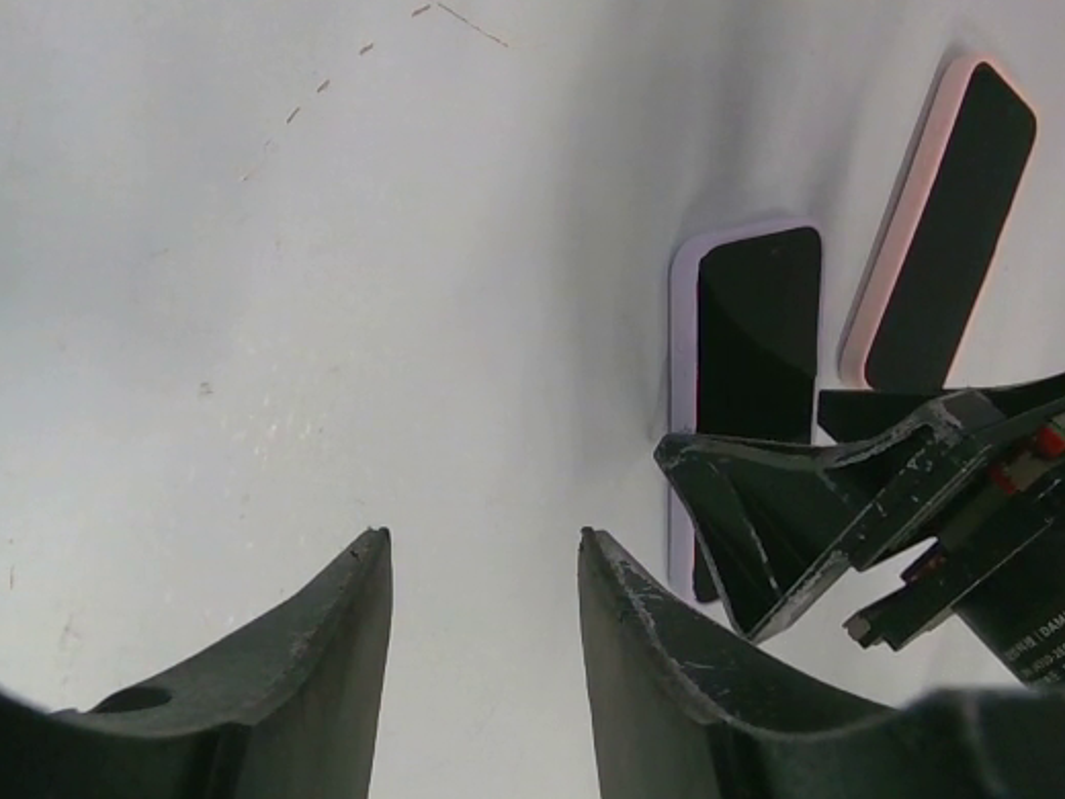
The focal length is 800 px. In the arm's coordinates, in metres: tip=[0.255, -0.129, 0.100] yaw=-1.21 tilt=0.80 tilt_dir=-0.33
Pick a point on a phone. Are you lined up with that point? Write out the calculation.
Phone: at (922, 291)
Where the gripper would land if lowered straight down: (305, 435)
Gap right in the picture ≈ 0.285 m
Gap up in the picture ≈ 0.023 m
Picture right, in the arm's axes = (cos(yaw), sin(yaw)) = (cos(-1.21), sin(-1.21)) = (0.353, -0.936)
Picture up, in the arm's axes = (-sin(yaw), cos(yaw)) = (0.936, 0.353)
Move = gap right · picture right + gap up · picture up = 0.285 · (0.353, -0.936) + 0.023 · (0.936, 0.353) = (0.122, -0.259) m
New position = tip + move = (0.255, -0.129) + (0.122, -0.259) = (0.377, -0.388) m
Distance to move = √(0.122² + (-0.259)²) = 0.286 m
Lined up (within 0.02 m)? 0.286 ≥ 0.02, so no
